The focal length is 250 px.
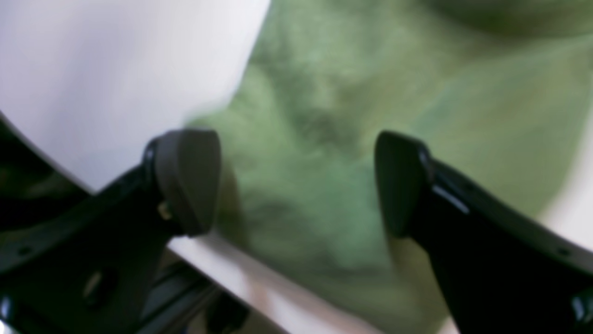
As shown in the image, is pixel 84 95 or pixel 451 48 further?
pixel 84 95

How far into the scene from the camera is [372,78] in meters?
0.128

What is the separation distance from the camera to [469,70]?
0.405 ft

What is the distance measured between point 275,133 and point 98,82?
142 mm

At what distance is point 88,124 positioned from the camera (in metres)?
0.175

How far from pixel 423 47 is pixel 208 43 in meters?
0.135

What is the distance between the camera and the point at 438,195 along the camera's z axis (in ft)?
0.216

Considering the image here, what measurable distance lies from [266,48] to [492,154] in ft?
0.442

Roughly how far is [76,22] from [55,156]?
0.100 metres

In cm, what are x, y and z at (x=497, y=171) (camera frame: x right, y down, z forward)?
(9.2, 0.2, 11.6)

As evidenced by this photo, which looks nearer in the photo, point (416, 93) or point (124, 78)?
point (416, 93)

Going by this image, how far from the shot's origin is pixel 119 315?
0.202 ft

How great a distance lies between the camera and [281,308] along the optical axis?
0.153 metres

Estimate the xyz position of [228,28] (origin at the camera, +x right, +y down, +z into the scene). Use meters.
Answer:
(-0.047, -0.095, 0.173)

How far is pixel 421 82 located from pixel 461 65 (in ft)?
0.067

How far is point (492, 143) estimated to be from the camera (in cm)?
11.7

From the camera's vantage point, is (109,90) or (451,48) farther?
(109,90)

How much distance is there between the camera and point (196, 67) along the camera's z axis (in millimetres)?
172

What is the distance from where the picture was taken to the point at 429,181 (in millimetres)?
68

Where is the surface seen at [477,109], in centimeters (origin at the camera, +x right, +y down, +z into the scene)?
(8.6, -2.8, 12.0)
